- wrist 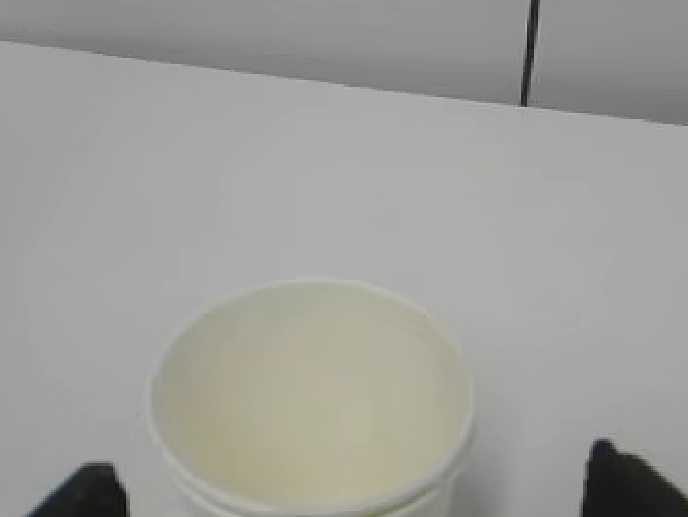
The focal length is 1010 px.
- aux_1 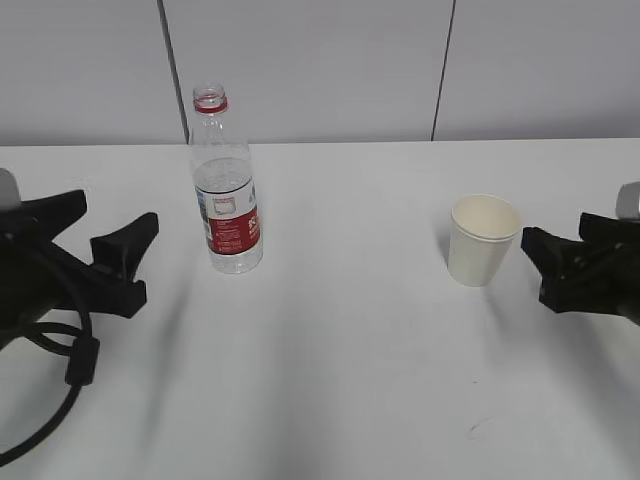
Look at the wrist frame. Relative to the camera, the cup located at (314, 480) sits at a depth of 30.9cm.
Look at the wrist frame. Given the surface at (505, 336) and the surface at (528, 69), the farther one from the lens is the surface at (528, 69).
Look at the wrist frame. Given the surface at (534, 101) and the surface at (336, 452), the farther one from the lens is the surface at (534, 101).
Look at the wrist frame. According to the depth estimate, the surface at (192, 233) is 41.5cm from the camera.
